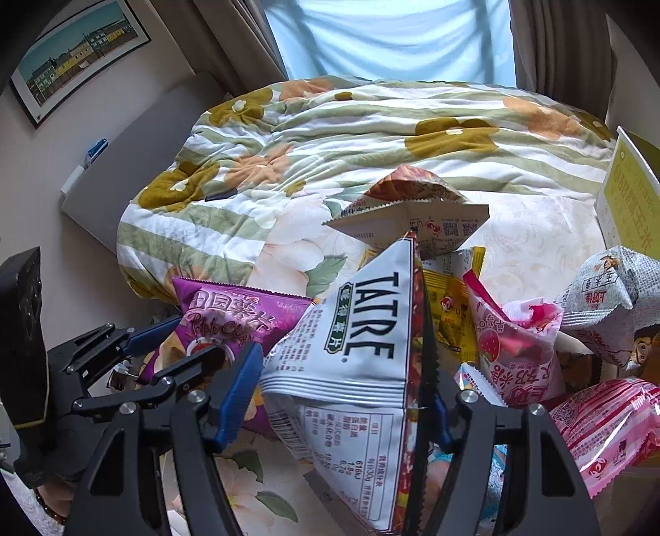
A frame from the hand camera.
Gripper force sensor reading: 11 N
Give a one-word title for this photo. Snacks
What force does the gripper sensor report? 11 N
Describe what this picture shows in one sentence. A black gripper with blue pads reaches toward a white snack bag among other colorful packets, with a bed covered by a floral and striped quilt behind them.
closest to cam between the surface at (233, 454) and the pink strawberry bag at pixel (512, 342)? the pink strawberry bag at pixel (512, 342)
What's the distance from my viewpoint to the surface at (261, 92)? 94.2 centimetres
